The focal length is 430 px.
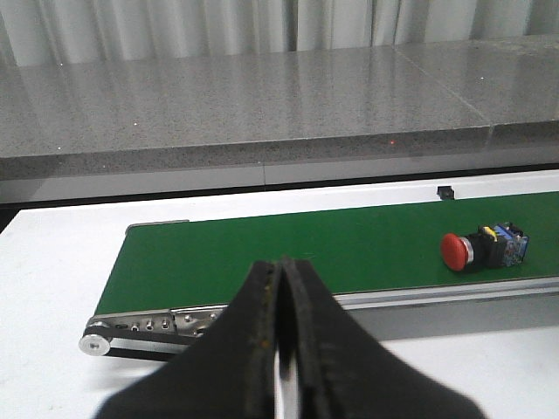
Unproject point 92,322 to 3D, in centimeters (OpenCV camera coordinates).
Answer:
(-17.7, 12.4, 40.5)

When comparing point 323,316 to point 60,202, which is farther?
point 60,202

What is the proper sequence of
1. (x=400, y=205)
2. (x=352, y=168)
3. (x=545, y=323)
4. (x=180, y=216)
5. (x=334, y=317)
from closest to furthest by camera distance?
(x=334, y=317) < (x=545, y=323) < (x=400, y=205) < (x=180, y=216) < (x=352, y=168)

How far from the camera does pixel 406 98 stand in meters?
0.827

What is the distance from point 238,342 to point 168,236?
465 mm

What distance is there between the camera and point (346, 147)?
702 mm

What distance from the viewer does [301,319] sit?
8.5 cm

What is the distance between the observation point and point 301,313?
0.088 metres

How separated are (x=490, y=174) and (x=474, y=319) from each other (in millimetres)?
352

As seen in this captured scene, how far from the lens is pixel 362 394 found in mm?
61

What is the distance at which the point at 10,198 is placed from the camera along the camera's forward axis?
2.377 ft

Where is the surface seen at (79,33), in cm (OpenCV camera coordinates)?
(-54.6, -42.7, 117.8)

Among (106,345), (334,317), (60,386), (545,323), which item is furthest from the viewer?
(545,323)

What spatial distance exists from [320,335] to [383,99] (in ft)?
2.631

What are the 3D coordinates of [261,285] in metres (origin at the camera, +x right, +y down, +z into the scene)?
(-0.004, 0.022, 0.101)

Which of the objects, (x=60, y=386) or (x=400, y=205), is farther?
(x=400, y=205)

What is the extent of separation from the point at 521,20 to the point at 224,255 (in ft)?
4.004

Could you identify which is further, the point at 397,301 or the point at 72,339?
the point at 72,339

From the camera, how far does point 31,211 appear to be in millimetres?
721

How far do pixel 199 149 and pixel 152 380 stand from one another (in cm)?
64.4

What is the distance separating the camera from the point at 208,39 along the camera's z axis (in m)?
1.240

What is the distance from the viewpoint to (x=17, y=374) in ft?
1.449

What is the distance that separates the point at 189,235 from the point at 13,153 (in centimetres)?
37.7
